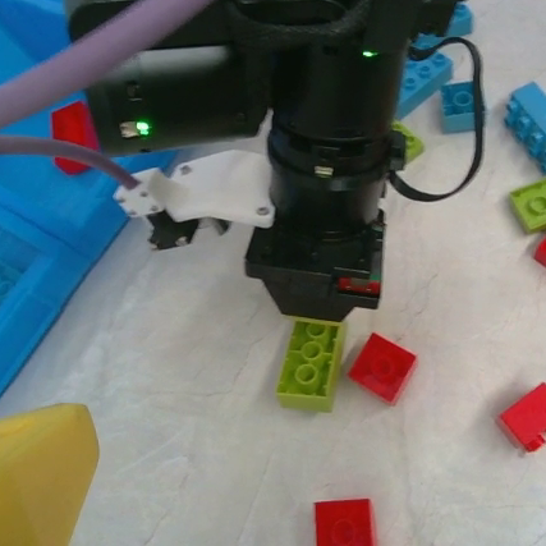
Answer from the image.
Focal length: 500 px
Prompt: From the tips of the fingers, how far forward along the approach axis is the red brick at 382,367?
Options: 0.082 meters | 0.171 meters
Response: 0.171 meters

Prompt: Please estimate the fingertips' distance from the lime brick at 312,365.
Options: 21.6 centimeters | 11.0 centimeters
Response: 21.6 centimeters

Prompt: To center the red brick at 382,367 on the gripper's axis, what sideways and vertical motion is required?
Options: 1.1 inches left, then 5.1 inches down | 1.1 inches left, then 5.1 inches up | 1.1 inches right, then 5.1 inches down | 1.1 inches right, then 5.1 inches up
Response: 1.1 inches right, then 5.1 inches down

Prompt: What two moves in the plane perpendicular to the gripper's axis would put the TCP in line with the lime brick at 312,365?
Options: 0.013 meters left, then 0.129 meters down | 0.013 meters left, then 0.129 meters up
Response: 0.013 meters left, then 0.129 meters down

